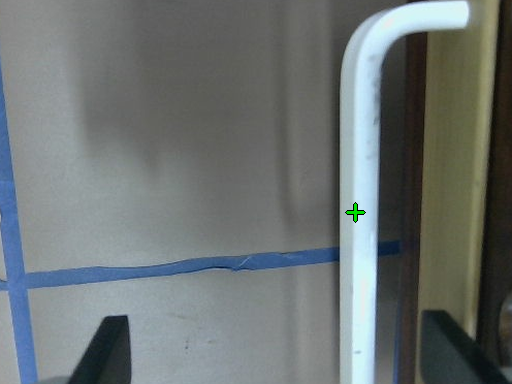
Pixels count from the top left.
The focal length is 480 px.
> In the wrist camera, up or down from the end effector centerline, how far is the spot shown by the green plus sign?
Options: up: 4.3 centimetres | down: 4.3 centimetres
up: 4.3 centimetres
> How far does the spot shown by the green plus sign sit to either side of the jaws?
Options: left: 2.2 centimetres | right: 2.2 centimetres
right: 2.2 centimetres
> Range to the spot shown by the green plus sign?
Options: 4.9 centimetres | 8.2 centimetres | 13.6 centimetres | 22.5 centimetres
13.6 centimetres
